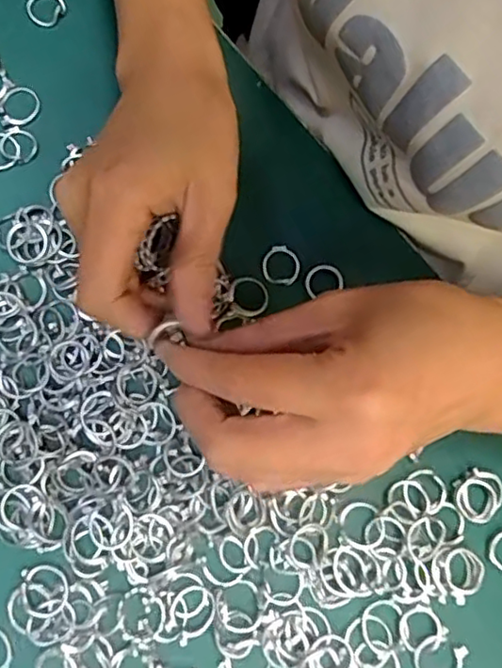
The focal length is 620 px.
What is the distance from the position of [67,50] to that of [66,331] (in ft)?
0.512

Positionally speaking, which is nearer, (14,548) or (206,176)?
(206,176)

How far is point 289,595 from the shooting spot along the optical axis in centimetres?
32.4

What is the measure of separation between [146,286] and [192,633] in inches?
6.93

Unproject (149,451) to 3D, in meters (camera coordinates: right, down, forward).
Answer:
(-0.052, 0.056, 0.317)

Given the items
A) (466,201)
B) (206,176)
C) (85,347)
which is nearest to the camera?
(206,176)

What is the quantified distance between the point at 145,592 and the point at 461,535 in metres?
0.156

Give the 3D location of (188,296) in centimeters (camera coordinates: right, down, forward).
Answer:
(-2.3, -1.4, 22.2)

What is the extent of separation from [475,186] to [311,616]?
0.216 meters

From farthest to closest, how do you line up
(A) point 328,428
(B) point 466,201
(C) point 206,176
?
(B) point 466,201 > (C) point 206,176 > (A) point 328,428

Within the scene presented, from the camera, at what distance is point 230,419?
0.682 ft

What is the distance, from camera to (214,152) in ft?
0.734

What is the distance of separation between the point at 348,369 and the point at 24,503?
0.637 feet

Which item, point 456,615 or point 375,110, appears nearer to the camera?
point 375,110

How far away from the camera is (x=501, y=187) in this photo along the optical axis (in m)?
0.235

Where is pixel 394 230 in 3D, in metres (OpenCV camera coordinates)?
(0.075, -0.057, 0.333)

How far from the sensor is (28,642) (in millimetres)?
310

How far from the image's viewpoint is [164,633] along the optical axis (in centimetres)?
31.3

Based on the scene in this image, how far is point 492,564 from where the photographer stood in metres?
0.336

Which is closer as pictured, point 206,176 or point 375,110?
point 206,176

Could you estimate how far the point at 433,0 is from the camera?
214mm

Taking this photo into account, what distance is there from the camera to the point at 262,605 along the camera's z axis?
321 mm
